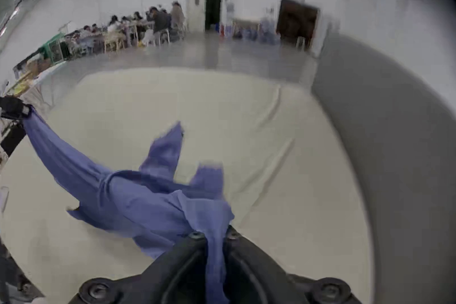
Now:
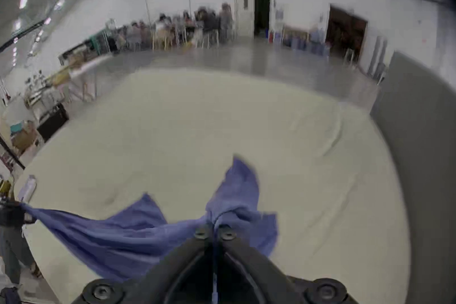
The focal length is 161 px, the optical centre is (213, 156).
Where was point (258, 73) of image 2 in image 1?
[210, 66]
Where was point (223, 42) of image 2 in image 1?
[173, 39]
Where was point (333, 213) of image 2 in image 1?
[272, 177]
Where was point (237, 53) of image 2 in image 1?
[189, 49]
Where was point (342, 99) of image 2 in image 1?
[292, 84]
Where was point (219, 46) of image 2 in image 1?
[170, 44]
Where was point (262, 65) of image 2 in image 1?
[213, 58]
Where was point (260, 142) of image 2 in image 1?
[200, 125]
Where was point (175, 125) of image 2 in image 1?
[126, 121]
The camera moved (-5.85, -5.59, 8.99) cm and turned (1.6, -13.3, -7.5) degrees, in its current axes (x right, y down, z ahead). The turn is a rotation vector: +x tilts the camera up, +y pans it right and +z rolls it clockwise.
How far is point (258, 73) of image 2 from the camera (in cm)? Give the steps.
Match in image 1: (210, 66)
Lens distortion: too large to triangulate
Estimated depth ≈ 264.7 cm
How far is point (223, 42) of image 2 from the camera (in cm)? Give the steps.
Match in image 1: (173, 39)
Lens distortion: too large to triangulate
Estimated depth ≈ 400.2 cm
